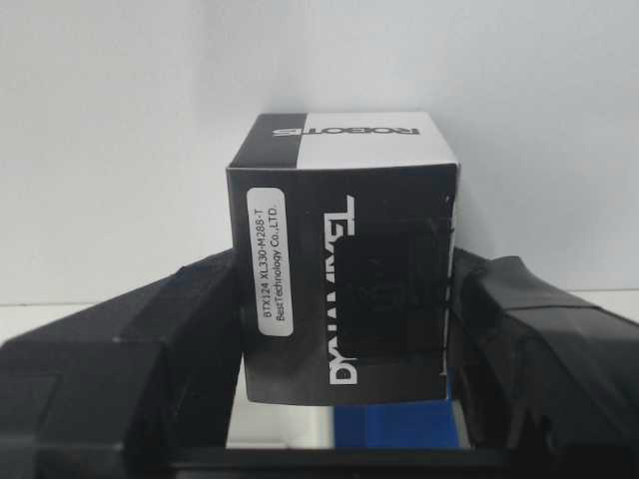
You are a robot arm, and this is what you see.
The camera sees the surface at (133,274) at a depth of 20.8 centimetres.
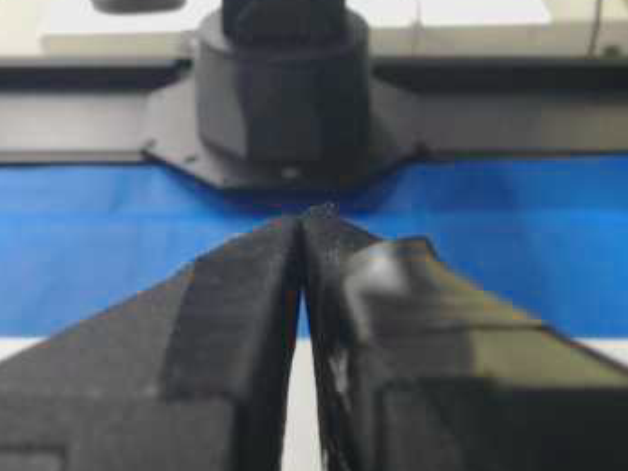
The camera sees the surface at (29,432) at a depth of 8.2 centimetres.
